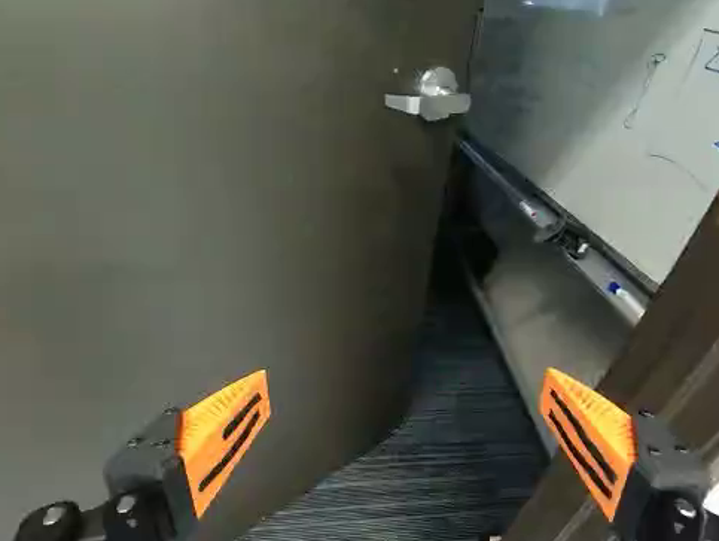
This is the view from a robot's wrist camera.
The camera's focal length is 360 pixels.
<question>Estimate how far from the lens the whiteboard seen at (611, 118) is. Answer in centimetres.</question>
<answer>81.7 cm</answer>
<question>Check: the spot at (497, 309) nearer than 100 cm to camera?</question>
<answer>no</answer>
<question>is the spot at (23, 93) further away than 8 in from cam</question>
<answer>yes</answer>
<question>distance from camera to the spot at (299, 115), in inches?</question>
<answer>20.4 in</answer>
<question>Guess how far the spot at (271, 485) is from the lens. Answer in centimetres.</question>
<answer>87.8 cm</answer>
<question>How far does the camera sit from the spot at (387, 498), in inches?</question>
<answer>38.6 in</answer>
